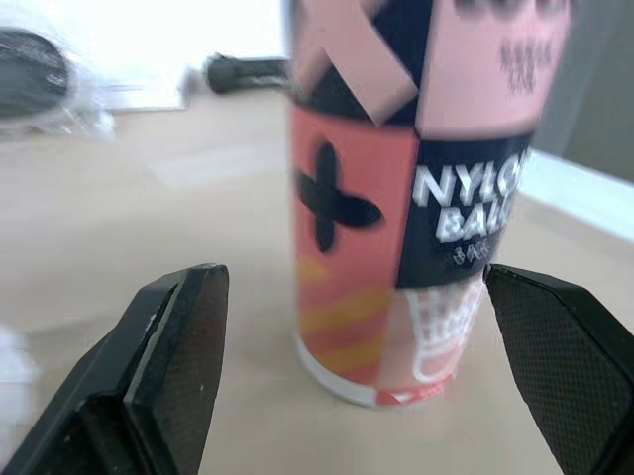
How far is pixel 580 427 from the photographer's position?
66 millimetres

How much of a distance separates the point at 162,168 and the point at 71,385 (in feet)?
0.762

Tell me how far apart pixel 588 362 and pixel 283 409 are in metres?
0.081

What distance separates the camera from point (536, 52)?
0.075m

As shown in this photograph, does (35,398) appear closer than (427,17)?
No

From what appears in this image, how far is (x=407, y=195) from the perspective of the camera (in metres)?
0.086

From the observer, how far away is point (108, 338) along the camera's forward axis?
61 mm

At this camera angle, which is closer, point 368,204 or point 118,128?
point 368,204

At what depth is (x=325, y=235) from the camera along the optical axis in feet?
0.328

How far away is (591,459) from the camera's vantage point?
6.3 centimetres

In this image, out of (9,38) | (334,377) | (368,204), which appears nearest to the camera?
(368,204)

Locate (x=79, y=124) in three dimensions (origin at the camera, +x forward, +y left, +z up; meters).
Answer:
(0.347, 0.217, 0.104)

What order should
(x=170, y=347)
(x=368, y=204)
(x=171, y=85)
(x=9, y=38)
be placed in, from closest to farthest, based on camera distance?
(x=170, y=347)
(x=368, y=204)
(x=9, y=38)
(x=171, y=85)

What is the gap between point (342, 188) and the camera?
0.298 ft

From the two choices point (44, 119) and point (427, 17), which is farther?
point (44, 119)

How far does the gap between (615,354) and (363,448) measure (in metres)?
0.069

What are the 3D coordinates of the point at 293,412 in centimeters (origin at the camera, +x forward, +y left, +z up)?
(11.4, 0.8, -5.1)

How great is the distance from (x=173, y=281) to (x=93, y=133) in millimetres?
317

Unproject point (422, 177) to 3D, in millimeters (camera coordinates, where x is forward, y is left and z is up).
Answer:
(83, -22, 13)

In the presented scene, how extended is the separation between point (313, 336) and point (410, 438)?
40mm

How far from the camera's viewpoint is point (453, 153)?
80 mm

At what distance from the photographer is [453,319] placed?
0.107m

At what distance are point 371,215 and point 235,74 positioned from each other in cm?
44.5
